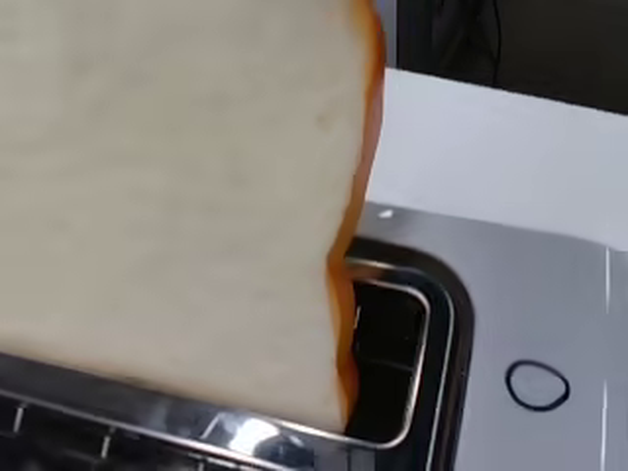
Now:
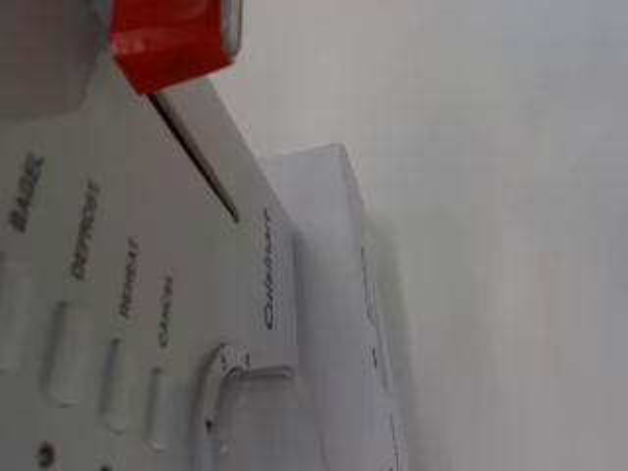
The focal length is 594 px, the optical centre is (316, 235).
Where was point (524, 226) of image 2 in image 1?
out of view
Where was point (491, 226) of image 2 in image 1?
out of view
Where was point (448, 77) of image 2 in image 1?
out of view
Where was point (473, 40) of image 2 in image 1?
out of view
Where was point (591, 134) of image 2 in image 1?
out of view
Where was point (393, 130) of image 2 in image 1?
out of view
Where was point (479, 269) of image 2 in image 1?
out of view
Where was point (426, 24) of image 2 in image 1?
out of view
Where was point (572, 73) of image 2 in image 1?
out of view
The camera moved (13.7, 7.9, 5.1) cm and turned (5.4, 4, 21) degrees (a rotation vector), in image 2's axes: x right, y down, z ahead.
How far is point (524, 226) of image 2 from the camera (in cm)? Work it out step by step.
In image 1: out of view, so can't triangulate
Depth by eye ≈ 26.1 cm
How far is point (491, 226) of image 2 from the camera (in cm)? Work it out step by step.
In image 1: out of view, so can't triangulate
Depth by eye ≈ 26.5 cm
